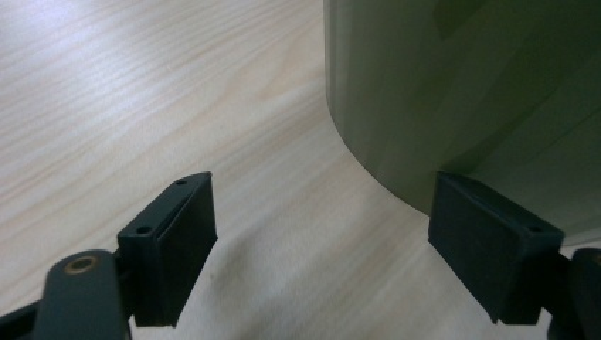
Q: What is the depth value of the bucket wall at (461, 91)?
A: About 8 centimetres.
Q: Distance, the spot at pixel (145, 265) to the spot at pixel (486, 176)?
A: About 9 centimetres.
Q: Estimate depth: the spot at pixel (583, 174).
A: About 7 centimetres.
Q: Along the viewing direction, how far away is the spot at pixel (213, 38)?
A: About 19 centimetres.
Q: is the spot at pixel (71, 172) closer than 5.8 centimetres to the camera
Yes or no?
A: No.
